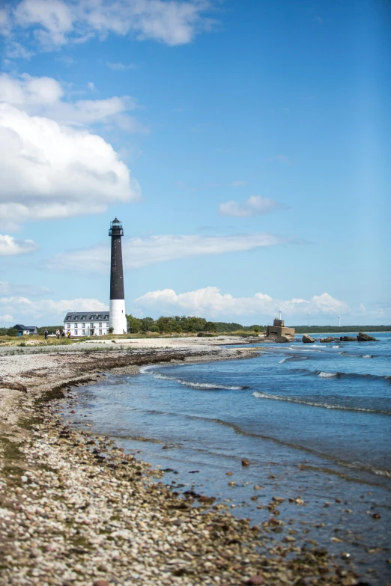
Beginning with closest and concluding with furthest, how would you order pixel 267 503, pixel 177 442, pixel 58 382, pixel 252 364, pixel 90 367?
pixel 267 503
pixel 177 442
pixel 58 382
pixel 90 367
pixel 252 364

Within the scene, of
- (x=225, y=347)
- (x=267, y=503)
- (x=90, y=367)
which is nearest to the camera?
(x=267, y=503)

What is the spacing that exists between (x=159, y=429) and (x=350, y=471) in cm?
710

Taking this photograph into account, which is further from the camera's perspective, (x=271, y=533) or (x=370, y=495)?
(x=370, y=495)

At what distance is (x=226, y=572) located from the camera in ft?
22.0

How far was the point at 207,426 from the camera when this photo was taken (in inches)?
683

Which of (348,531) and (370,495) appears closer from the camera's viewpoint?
(348,531)

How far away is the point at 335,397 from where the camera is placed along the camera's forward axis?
24.2m

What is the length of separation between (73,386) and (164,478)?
18.8m

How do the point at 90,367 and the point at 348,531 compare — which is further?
the point at 90,367

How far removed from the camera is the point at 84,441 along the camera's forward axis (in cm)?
1448

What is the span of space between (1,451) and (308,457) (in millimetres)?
7756

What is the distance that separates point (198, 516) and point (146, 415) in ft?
35.6

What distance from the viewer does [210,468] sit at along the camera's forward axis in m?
12.1

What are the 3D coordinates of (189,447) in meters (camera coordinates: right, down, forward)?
(-0.16, 4.48, 14.20)

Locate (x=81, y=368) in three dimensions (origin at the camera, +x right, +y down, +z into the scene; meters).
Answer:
(-8.72, 5.78, 37.56)

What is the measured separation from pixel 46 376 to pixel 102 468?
20603 mm

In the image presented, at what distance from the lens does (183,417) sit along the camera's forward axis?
19.1 metres

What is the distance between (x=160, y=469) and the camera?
11.9 metres

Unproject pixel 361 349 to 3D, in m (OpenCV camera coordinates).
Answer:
(25.27, 8.67, 74.94)

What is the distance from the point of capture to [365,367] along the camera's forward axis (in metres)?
42.1

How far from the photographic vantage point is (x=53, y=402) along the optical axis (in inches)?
870

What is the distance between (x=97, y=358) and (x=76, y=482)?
3756 cm
